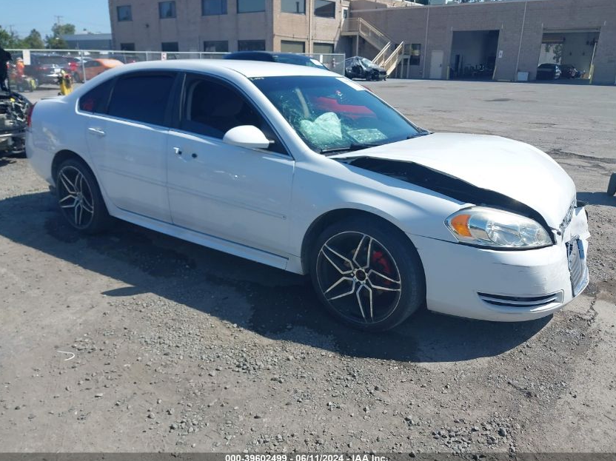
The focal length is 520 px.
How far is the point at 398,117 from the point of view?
5010 mm

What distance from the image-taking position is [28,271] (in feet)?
15.3

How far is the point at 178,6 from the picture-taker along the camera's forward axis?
5052 cm

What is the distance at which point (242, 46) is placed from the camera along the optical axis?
47484mm

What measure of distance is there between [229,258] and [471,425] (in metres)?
2.84

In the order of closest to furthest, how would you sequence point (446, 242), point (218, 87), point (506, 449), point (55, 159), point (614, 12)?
point (506, 449) → point (446, 242) → point (218, 87) → point (55, 159) → point (614, 12)

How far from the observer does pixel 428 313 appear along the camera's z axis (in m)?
3.99

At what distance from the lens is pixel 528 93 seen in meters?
28.7

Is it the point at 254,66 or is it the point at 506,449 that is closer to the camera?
the point at 506,449

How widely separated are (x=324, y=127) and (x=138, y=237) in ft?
8.24

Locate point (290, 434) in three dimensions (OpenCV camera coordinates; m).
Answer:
(-0.09, 1.07, 2.69)

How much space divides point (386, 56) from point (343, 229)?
167 feet

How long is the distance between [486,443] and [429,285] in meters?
1.04

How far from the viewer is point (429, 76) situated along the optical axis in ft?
165

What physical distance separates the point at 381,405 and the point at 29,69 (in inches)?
1033

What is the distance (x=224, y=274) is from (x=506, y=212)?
2443mm

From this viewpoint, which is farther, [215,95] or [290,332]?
[215,95]

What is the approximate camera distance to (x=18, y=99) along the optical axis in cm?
898

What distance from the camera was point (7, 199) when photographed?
6.74 meters

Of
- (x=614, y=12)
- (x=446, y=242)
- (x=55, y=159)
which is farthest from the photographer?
(x=614, y=12)

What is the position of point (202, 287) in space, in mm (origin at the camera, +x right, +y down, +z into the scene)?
(-887, 479, 4342)

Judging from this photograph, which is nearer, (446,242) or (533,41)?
(446,242)

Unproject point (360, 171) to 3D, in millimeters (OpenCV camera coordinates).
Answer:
(365, -413, 3605)
